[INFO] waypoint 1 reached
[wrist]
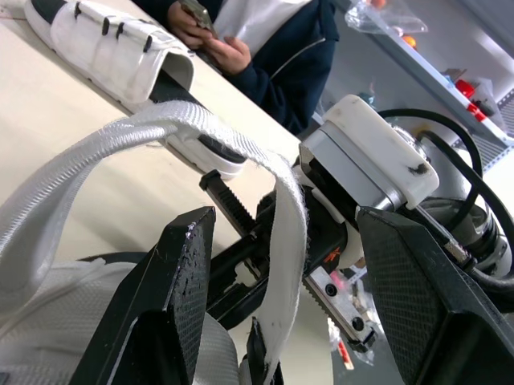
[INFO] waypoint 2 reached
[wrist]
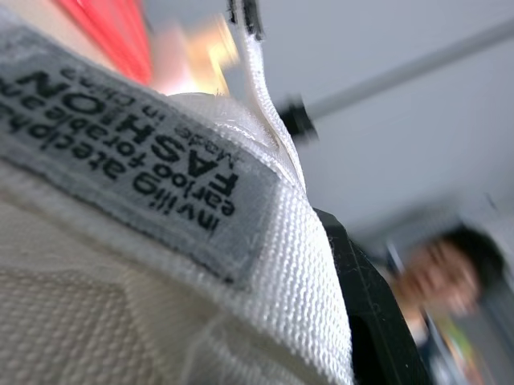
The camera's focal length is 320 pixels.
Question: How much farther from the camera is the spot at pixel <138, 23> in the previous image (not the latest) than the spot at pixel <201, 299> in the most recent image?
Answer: 25.2 cm

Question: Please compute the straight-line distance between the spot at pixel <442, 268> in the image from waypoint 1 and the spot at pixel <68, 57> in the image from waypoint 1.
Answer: around 35.5 cm

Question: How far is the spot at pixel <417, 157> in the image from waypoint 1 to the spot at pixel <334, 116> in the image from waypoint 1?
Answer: around 3.3 cm

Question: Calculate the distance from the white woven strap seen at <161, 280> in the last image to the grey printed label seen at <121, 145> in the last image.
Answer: around 2.3 cm

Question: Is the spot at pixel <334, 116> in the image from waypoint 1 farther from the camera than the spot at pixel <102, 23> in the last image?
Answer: nope

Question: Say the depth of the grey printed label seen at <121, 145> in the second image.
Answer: around 5.1 cm

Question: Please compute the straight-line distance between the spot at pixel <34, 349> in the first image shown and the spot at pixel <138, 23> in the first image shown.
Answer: around 29.7 cm

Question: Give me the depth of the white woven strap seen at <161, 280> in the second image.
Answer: around 4.8 cm

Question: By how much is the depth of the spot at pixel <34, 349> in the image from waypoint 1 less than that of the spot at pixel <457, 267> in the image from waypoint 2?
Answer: 71.2 cm

